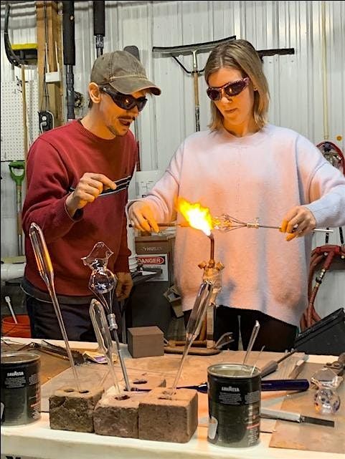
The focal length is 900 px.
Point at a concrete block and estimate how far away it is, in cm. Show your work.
Position in the image: (168, 415)
Edge pixels: (139, 424), (197, 407)
Size in pixels = √((197 - 139)² + (424 - 407)²) = 60 px
Physical size ≈ 11.5 cm
Distance = focal length · physical size / size in pixels = 900 · 11.5 / 60 = 172.5 cm
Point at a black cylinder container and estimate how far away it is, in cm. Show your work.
Position in the image: (234, 404)
Edge pixels: (233, 364), (234, 446)
Size in pixels = √((234 - 233)² + (446 - 364)²) = 82 px
Physical size ≈ 15.4 cm
Distance = focal length · physical size / size in pixels = 900 · 15.4 / 82 = 169.0 cm
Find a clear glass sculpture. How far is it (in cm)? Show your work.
Position in the image: (101, 275)
Edge pixels: (96, 243), (107, 313)
Size in pixels = √((107 - 96)² + (313 - 243)²) = 71 px
Physical size ≈ 17.3 cm
Distance = focal length · physical size / size in pixels = 900 · 17.3 / 71 = 219.3 cm
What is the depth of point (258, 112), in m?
2.564
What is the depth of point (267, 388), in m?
1.949
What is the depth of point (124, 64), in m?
2.502
